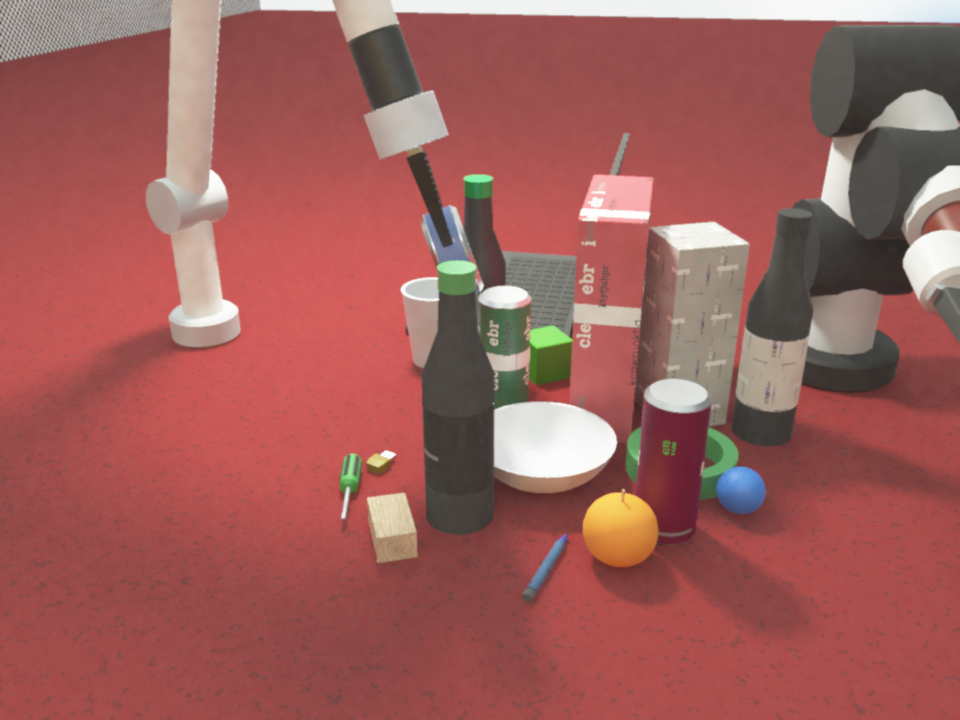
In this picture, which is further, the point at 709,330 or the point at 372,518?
the point at 709,330

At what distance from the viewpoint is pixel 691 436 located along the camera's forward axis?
710 mm

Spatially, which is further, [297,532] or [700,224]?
[700,224]

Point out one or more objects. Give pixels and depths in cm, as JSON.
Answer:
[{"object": "block", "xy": [549, 355], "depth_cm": 101.1}, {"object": "ball", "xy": [741, 490], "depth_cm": 77.7}]

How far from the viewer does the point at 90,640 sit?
66.1cm

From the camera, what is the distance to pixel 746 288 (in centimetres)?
129.0

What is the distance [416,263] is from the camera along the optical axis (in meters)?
1.39

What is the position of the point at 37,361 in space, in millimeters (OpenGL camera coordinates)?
(-527, -2, -1079)

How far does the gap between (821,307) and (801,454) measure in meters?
0.20

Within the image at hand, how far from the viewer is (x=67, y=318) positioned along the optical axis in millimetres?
1196

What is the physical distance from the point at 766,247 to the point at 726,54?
2365 millimetres

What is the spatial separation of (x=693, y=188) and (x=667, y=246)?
3.159ft

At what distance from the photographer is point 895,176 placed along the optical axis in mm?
838

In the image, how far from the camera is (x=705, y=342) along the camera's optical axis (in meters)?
0.89

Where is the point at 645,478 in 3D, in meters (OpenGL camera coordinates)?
(0.135, -0.097, -0.741)

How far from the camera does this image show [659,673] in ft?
2.07

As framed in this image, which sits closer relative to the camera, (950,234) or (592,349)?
(950,234)

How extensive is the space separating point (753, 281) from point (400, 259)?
20.83 inches
